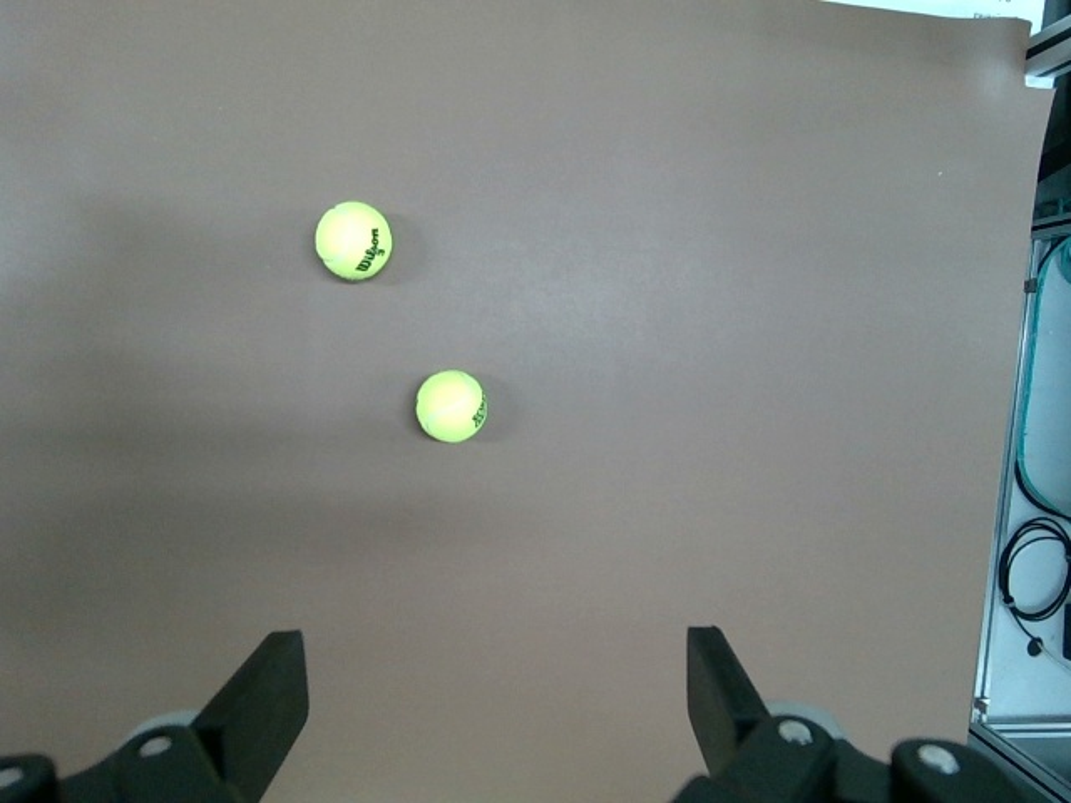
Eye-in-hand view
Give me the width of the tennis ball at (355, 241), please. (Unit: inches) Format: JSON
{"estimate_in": 2.6}
